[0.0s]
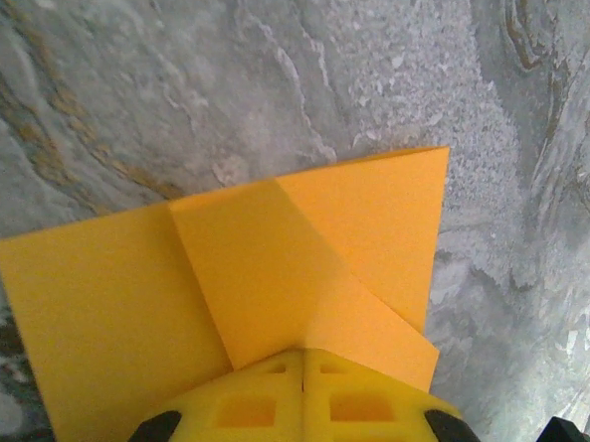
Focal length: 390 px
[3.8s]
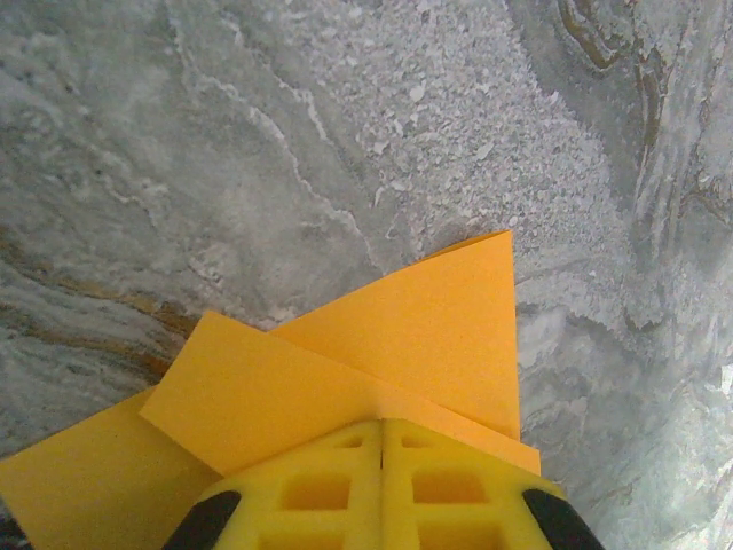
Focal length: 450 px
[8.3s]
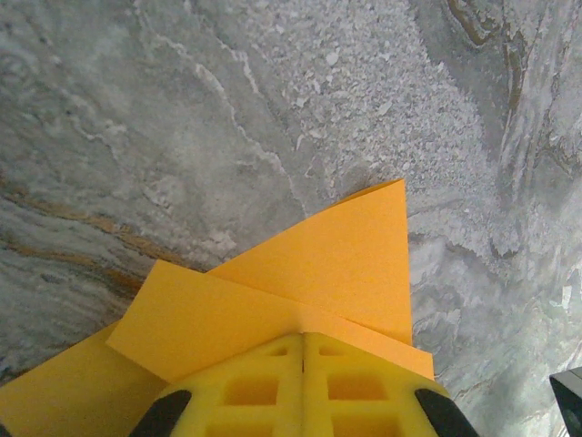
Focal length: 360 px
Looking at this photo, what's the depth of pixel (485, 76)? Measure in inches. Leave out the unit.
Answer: 5.1
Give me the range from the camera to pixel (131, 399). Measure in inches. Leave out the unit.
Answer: 2.6
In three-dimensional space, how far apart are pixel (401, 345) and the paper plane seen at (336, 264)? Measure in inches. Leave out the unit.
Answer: 1.5
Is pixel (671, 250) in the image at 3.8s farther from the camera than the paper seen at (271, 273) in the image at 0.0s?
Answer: Yes.
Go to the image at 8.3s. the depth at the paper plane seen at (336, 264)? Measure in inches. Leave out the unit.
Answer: 3.7
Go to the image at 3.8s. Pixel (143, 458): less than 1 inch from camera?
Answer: No.
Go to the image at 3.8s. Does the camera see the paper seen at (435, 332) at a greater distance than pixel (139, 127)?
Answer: Yes.
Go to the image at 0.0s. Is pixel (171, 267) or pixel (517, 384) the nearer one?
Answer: pixel (171, 267)
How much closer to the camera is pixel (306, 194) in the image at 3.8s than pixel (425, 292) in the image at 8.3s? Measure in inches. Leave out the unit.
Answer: 2.3
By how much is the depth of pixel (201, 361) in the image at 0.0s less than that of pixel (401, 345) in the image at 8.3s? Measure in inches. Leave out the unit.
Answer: 1.5
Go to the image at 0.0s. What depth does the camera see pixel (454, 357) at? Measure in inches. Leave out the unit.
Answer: 6.1
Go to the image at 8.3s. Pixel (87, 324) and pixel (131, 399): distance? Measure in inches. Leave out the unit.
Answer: 0.7
